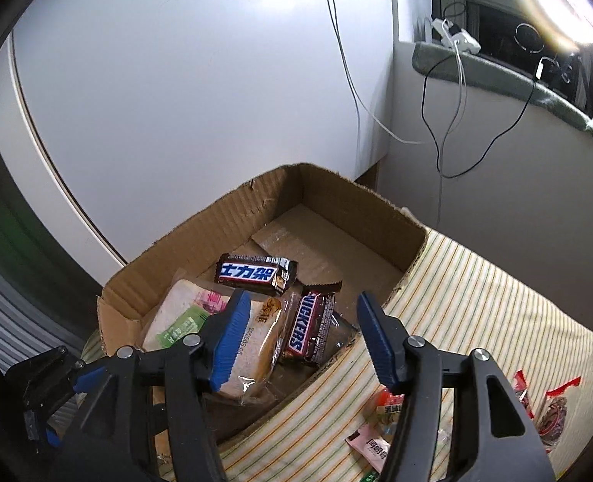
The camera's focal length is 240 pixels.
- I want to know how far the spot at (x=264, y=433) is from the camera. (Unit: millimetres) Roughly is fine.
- 135 millimetres
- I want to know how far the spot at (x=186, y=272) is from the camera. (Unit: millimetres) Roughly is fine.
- 223 millimetres
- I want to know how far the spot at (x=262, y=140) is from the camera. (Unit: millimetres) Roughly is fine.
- 288 millimetres
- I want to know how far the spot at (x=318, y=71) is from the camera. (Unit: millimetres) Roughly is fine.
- 281 millimetres
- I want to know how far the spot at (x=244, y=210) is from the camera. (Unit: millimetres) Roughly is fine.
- 242 millimetres
